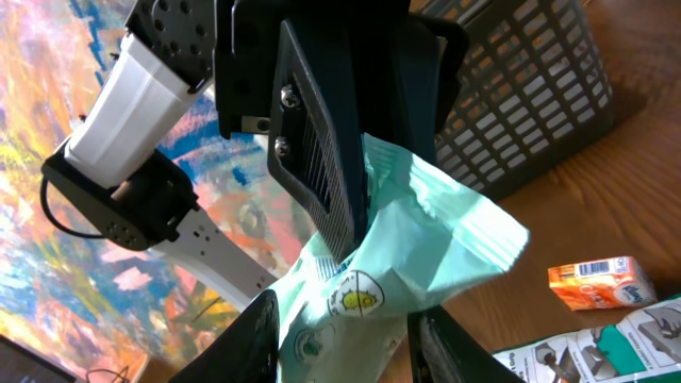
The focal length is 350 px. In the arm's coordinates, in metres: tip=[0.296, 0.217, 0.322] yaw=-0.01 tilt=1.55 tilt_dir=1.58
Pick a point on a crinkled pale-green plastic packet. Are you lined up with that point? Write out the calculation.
Crinkled pale-green plastic packet: pixel (443, 240)
Where the gripper would land if it went straight down: (336, 316)
Offset right in the image ≈ 0.037 m
Offset up in the image ≈ -0.009 m, after correcting for the viewing angle (in raw pixels, the point is above the landing spot)
Image right, in the arm's axes = (cos(yaw), sin(yaw)) = (cos(-0.01), sin(-0.01)) = (1.000, -0.010)
Image up, in the arm's axes = (-sin(yaw), cos(yaw)) = (0.010, 1.000)
Move = offset right * image right + offset up * image up = 0.037 * (1.000, -0.010) + (-0.009) * (0.010, 1.000) = (0.037, -0.009) m
Goal = tip + move = (0.296, 0.217) + (0.037, -0.009) = (0.333, 0.208) m
Distance to move = sqrt(0.037^2 + (-0.009)^2) = 0.038 m
Lined up (within 0.02 m)? 0.038 >= 0.02, so no
